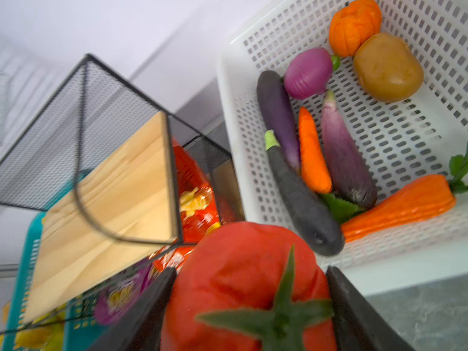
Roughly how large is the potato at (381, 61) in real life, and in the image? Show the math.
True size ~ 8.5 cm
Edge pixels: (367, 40), (406, 98)
Size in the image = sqrt((406 - 367)**2 + (98 - 40)**2) = 70 px
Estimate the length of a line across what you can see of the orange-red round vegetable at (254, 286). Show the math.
True size ~ 6.2 cm
Edge pixels: (173, 286), (327, 286)
Size in the image = 327 - 173 = 154 px
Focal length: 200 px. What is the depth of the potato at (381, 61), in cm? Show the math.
Depth = focal length * true size / size in the image = 200 * 8.5 / 70 = 24.3 cm
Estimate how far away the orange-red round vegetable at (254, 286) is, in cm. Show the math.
Depth = focal length * true size / size in the image = 200 * 6.2 / 154 = 8.1 cm
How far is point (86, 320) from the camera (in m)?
0.34
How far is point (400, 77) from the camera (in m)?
0.23
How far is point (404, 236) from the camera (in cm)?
18.5
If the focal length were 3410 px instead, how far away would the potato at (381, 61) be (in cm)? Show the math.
Depth = focal length * true size / size in the image = 3410 * 8.5 / 70 = 414.1 cm
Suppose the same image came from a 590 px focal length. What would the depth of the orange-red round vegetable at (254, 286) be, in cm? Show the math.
Depth = focal length * true size / size in the image = 590 * 6.2 / 154 = 23.8 cm
